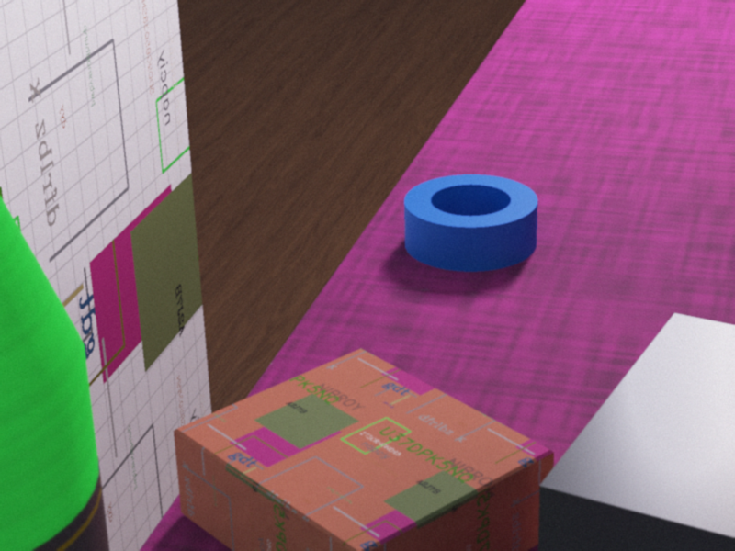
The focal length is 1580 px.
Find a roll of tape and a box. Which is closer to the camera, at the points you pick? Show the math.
Roll of tape: pixel (470, 234), depth: about 60.5 cm
Box: pixel (359, 467), depth: about 43.4 cm
Comparison: 43.4 < 60.5
Closer: box
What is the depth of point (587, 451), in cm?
34.2
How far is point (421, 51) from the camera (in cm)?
372.4
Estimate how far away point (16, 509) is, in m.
0.255
